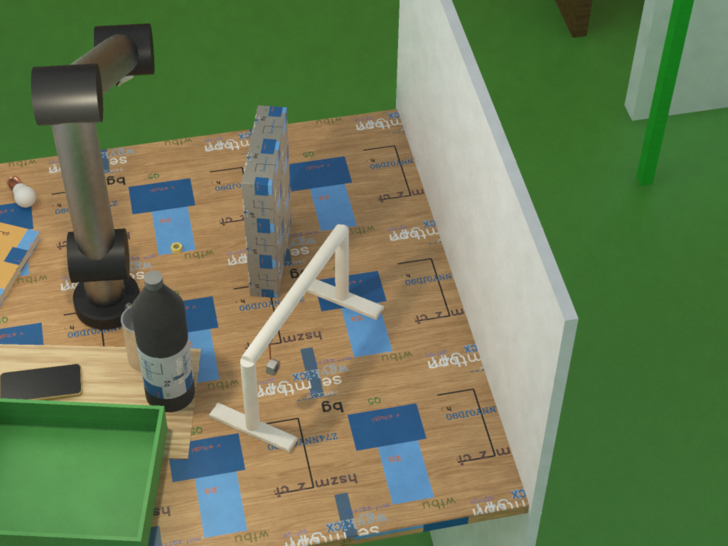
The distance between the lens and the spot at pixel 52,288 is 2.8m.
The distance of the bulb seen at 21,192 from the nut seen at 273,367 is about 0.7m.
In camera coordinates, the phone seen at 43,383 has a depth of 2.6m.
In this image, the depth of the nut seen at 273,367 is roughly 2.5m.
